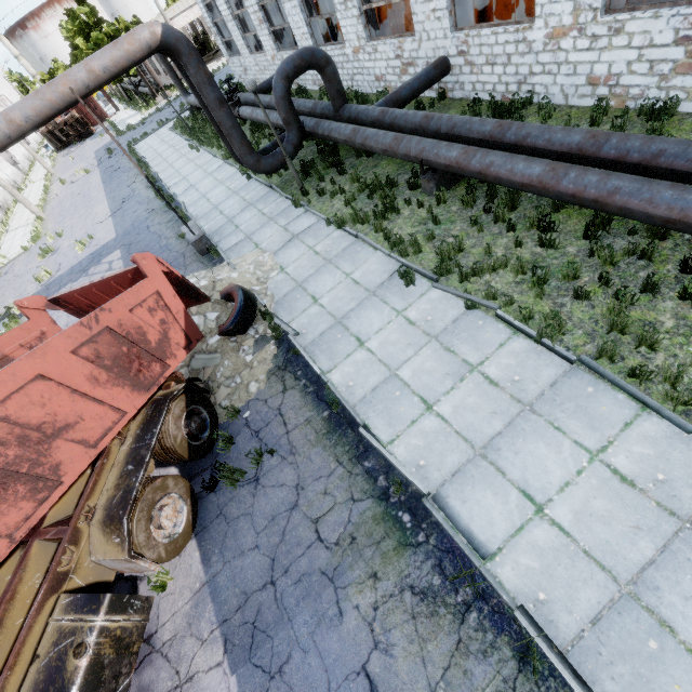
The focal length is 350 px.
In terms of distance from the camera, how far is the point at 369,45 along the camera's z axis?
1366 centimetres

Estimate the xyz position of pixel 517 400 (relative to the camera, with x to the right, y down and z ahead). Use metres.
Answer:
(2.60, 0.83, 5.25)

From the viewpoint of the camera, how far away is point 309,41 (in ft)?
54.3

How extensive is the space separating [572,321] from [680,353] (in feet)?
4.48

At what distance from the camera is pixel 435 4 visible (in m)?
10.4

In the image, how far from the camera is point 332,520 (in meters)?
5.18

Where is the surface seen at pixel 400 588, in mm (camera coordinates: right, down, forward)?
(697, 3097, 4414)

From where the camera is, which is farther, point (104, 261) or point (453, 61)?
point (104, 261)

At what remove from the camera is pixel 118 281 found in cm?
671

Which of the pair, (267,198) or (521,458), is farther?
(267,198)

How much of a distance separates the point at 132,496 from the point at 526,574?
5.29 metres

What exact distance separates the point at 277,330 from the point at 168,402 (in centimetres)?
299

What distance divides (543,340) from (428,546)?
3550 millimetres

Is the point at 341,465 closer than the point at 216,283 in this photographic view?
Yes

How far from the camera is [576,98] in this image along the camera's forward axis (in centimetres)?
902

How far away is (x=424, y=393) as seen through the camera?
19.3ft

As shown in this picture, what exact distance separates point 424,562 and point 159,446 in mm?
4639

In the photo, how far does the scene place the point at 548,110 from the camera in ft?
30.1

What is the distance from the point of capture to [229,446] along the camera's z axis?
6672 millimetres

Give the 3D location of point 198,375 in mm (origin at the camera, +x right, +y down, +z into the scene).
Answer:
(-3408, 686, 7988)

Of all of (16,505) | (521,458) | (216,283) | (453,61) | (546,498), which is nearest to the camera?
(16,505)

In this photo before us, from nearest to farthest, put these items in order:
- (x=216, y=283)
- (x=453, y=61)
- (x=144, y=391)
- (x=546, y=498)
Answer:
(x=546, y=498) → (x=144, y=391) → (x=216, y=283) → (x=453, y=61)

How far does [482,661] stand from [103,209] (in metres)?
26.1
